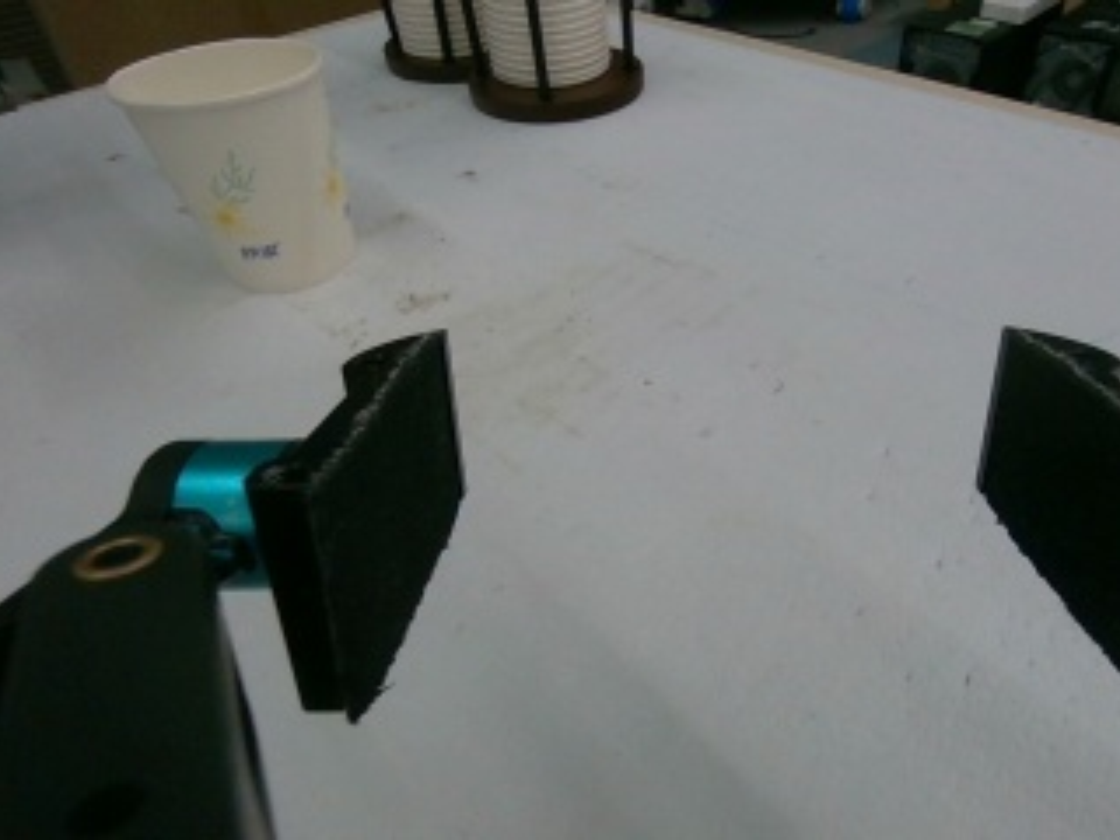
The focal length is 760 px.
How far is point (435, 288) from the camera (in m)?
0.308
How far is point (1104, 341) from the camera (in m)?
0.269
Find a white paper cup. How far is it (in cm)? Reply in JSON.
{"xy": [222, 99], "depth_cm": 25.5}
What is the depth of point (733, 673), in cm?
18.1
